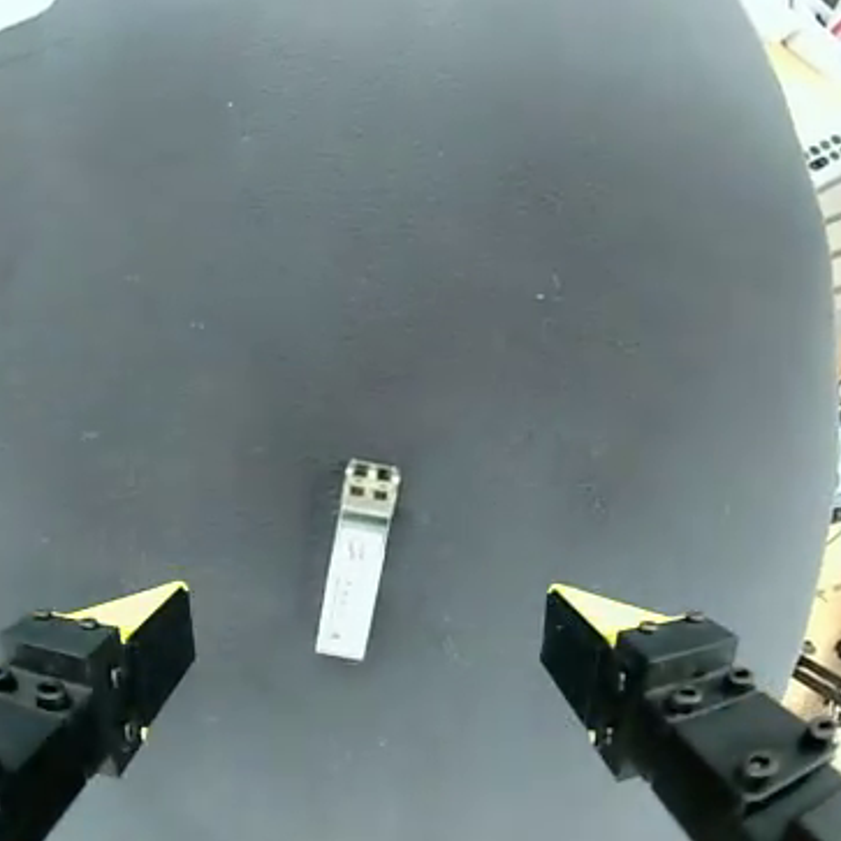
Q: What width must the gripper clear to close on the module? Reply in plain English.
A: About 1.4 centimeters across.
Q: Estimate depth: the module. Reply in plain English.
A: Close to 12.3 centimeters.
